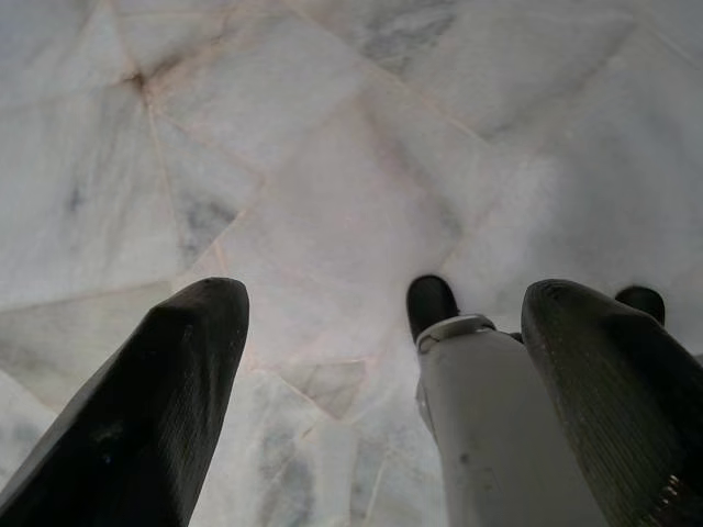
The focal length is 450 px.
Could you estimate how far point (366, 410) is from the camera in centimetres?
68.6

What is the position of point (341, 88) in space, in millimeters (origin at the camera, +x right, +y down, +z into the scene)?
(-22, -259, 662)

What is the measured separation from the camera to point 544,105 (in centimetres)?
63.0

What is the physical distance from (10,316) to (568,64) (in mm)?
974

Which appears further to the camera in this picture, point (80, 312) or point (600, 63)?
point (80, 312)

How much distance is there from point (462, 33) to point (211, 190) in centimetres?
43.9

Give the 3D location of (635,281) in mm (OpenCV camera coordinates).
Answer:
(395, 27, 630)

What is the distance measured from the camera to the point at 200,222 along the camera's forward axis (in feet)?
2.30

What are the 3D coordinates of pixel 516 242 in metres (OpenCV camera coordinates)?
(0.231, -0.030, 0.644)

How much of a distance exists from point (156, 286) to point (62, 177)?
241 mm

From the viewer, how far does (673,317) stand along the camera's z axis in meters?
0.63

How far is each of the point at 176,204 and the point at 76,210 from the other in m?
0.18

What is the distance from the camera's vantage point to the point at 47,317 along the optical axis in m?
0.75

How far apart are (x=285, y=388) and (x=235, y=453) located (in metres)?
0.14

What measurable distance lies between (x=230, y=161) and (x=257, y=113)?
0.09 meters

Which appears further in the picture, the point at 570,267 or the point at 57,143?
the point at 57,143

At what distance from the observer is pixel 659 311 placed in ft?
2.02

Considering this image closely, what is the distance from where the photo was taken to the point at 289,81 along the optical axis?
67.0 centimetres

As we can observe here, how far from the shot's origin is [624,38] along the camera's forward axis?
615mm

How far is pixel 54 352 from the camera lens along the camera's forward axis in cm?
75.5

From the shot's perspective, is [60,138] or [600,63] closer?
[600,63]
